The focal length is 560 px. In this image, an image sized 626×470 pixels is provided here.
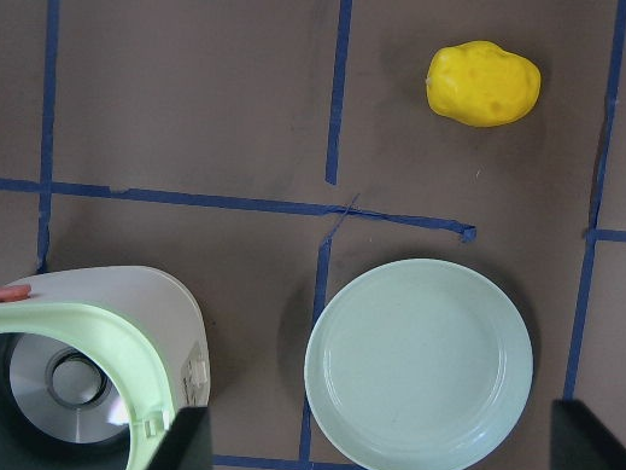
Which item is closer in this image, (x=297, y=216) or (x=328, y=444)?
(x=297, y=216)

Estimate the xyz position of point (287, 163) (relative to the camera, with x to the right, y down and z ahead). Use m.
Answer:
(-0.022, -0.062, 0.481)

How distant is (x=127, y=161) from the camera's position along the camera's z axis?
484mm

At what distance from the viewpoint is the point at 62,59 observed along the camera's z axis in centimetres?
47.1

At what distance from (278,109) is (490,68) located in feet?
0.579

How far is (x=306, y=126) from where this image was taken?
475 millimetres

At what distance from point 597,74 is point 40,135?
0.480m

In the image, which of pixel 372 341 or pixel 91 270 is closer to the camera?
pixel 91 270

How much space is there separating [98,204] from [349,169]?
219 mm

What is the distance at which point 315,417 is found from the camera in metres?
0.490

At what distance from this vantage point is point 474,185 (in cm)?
48.0

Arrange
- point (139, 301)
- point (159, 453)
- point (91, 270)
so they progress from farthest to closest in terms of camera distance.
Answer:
point (91, 270)
point (139, 301)
point (159, 453)

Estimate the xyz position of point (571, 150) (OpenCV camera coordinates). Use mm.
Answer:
(225, -73, 473)

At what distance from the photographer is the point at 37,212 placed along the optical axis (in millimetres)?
494

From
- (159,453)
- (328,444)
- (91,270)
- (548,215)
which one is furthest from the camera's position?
(328,444)

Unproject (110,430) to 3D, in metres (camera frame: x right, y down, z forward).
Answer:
(-0.166, 0.160, 0.473)

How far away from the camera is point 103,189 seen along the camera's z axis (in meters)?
0.488

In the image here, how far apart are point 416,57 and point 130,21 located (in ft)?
0.792

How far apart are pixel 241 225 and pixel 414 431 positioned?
0.242 meters

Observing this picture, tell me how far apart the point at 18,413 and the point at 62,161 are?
0.209m

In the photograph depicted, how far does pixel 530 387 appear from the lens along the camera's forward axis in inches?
19.17

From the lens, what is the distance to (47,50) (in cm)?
47.0

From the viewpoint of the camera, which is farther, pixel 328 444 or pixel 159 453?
pixel 328 444
